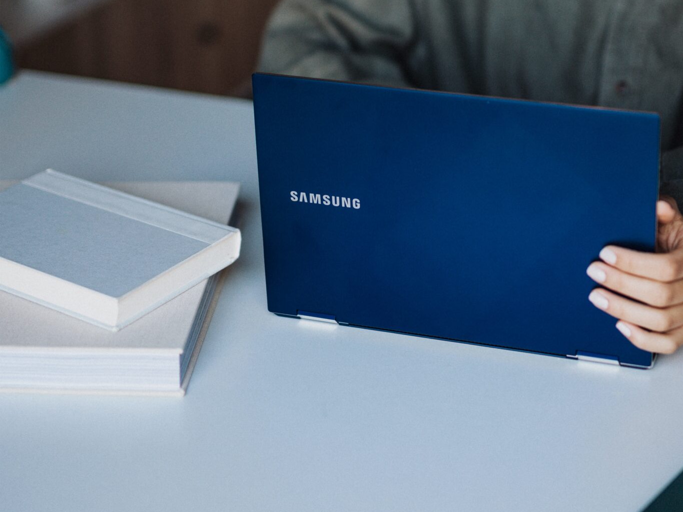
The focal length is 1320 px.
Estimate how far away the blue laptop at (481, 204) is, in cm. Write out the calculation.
Edges: (259, 199), (655, 240)
Actual span ≈ 30.0 cm
Apparent span = √((655 − 259)² + (240 − 199)²) = 398 px
Depth = focal length × actual span ÷ apparent span = 1320 × 30.0 ÷ 398 = 99.5 cm
